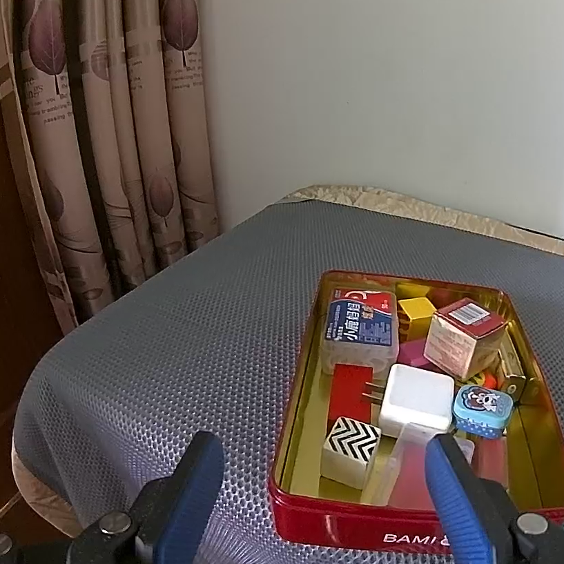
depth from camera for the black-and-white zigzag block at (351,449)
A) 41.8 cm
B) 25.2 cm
B
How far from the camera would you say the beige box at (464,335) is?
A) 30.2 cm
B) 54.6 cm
A
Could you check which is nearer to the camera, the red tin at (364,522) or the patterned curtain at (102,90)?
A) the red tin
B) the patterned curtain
A
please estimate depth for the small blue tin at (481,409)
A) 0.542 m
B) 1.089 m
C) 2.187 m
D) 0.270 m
D
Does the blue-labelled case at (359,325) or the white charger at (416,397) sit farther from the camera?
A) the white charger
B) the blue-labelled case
B
